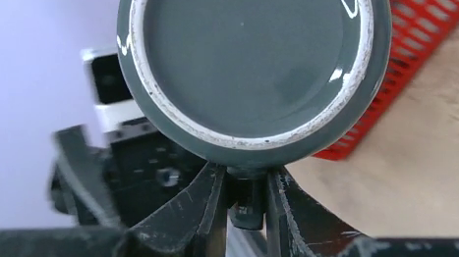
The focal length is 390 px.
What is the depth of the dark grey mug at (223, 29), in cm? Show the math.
Actual span: about 7.7 cm
Opposite edges: (118, 29), (390, 29)
Span in pixels = 390 - 118 = 272 px
Depth = focal length * actual span / span in pixels = 390 * 7.7 / 272 = 11.0 cm
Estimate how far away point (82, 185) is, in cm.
23.9
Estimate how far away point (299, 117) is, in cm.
11.0
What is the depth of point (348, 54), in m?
0.108
